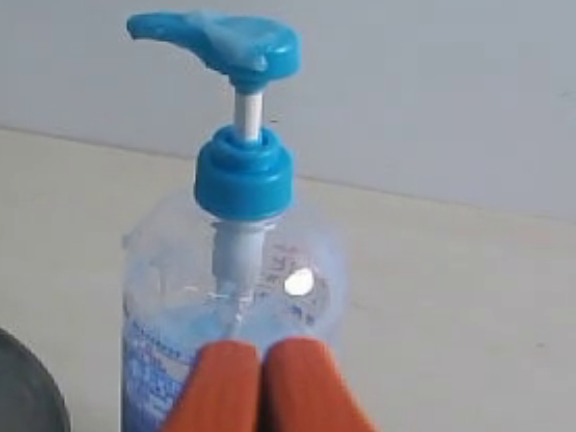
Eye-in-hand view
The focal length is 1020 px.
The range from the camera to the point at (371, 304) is six hundred forty-one millimetres.
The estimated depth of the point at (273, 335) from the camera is three hundred sixty-seven millimetres.
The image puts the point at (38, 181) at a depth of seven hundred twenty-seven millimetres.
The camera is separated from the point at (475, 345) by six hundred fifteen millimetres.
